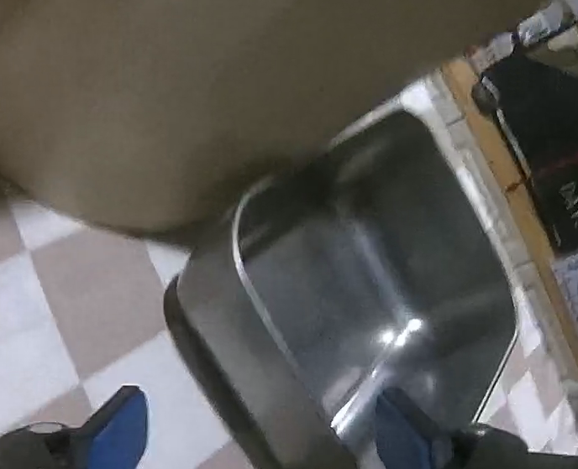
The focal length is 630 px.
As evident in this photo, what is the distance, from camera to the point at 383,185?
26.5 centimetres

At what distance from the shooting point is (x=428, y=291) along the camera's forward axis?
269mm

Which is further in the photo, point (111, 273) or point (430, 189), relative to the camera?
point (430, 189)

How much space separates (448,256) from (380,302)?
0.036 meters

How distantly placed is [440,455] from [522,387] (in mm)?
249

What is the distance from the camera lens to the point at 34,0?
12.0 cm

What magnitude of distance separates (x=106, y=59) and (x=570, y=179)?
187.6 centimetres

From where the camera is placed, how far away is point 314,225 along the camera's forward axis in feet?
0.816

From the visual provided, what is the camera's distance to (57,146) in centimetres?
15.0

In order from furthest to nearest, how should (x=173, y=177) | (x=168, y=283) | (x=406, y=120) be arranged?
(x=406, y=120) → (x=168, y=283) → (x=173, y=177)

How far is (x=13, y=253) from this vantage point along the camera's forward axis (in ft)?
0.507

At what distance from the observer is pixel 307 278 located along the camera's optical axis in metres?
0.234

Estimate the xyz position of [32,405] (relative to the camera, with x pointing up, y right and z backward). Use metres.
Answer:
(-0.043, -0.064, -0.143)

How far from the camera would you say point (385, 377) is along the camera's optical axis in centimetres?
24.0

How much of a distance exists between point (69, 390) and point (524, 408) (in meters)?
0.252

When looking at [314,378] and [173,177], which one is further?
[314,378]

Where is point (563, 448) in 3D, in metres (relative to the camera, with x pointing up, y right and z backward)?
(-0.126, 0.164, -0.333)

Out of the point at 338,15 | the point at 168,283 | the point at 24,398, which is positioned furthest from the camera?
the point at 168,283

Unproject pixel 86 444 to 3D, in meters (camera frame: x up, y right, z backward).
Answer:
(-0.037, -0.036, -0.103)

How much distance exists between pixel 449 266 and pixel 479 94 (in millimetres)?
1733

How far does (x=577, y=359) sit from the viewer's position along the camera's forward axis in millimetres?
1811

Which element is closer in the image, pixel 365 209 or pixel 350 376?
pixel 350 376

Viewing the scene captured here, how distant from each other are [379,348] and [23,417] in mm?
149
